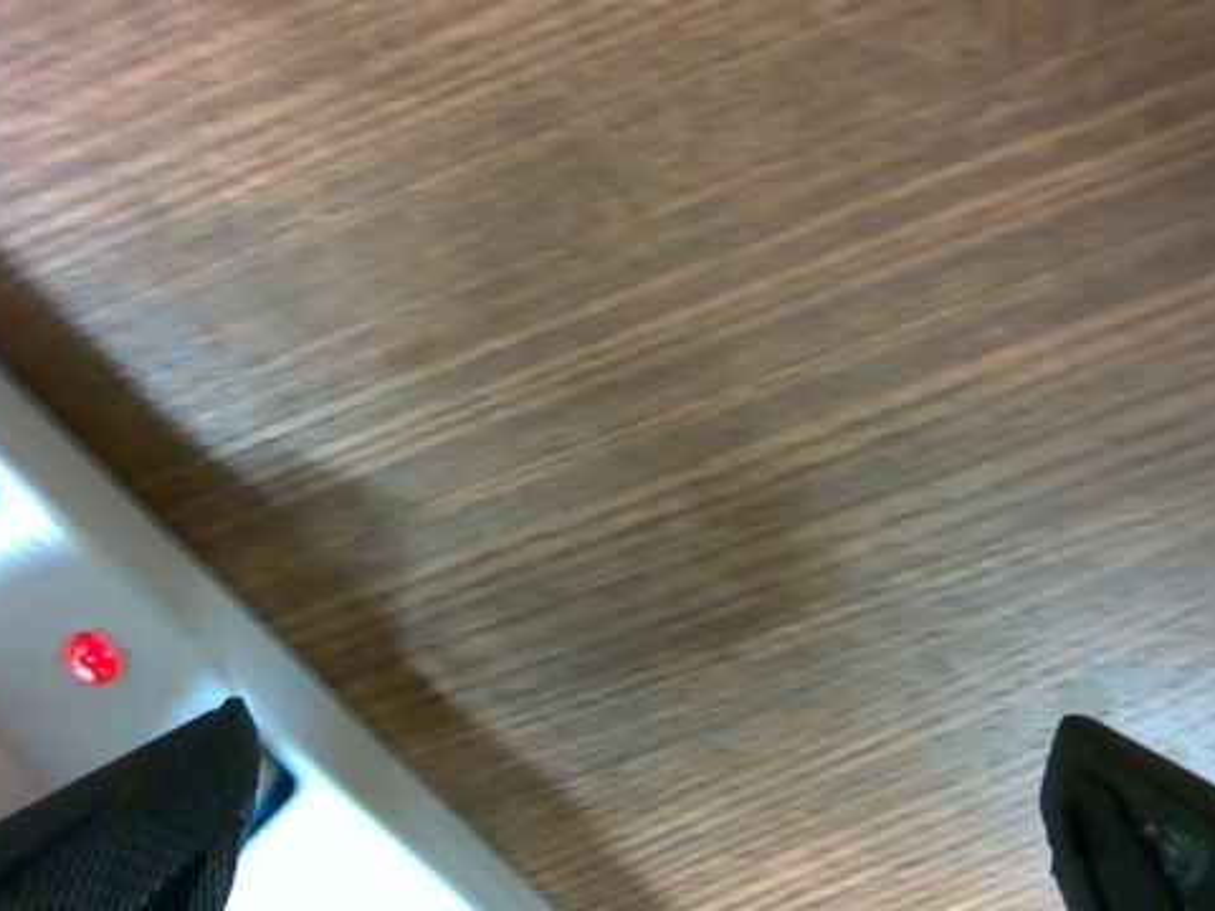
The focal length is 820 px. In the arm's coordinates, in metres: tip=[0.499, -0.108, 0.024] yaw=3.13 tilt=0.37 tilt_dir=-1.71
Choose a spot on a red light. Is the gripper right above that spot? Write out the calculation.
Red light: at (92, 659)
Spot straight below the gripper: (639, 667)
Error right in the image: about -0.070 m
Error up in the image: about 0.007 m
Image right, in the arm's axes = (cos(yaw), sin(yaw)) = (cos(3.13), sin(3.13)) = (-1.000, 0.012)
Image up, in the arm's axes = (-sin(yaw), cos(yaw)) = (-0.012, -1.000)
Move = error right * image right + error up * image up = -0.070 * (-1.000, 0.012) + 0.007 * (-0.012, -1.000) = (0.070, -0.008) m
Goal = tip + move = (0.499, -0.108) + (0.070, -0.008) = (0.569, -0.116) m
Distance to move = sqrt(0.070^2 + (-0.008)^2) = 0.070 m
Lined up (within 0.02 m)? 0.070 >= 0.02, so no
